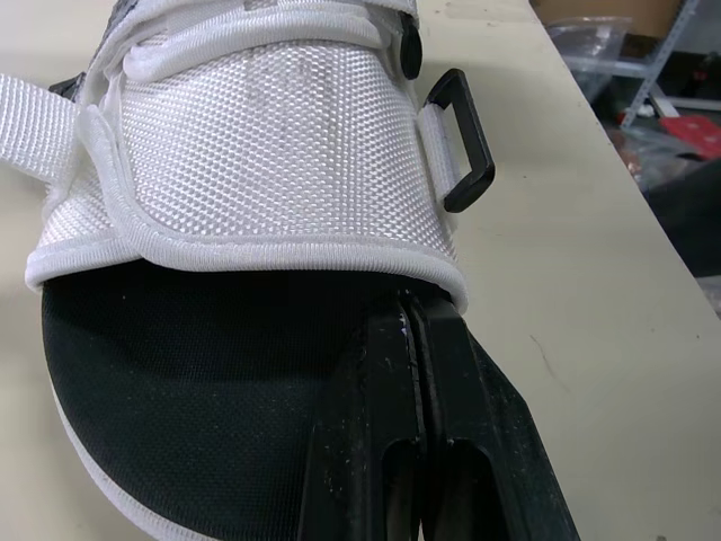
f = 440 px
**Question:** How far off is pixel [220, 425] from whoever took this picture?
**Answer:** Roughly 8.7 cm.

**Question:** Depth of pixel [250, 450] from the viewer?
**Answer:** Roughly 8.4 cm.

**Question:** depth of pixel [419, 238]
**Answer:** Roughly 8.7 cm.

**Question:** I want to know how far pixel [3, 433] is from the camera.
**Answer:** Roughly 9.9 cm.

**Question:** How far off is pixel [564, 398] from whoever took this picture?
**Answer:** Roughly 11.6 cm.

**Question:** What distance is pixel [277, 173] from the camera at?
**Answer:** Roughly 8.3 cm.

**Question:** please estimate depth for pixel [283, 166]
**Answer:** Roughly 8.4 cm.

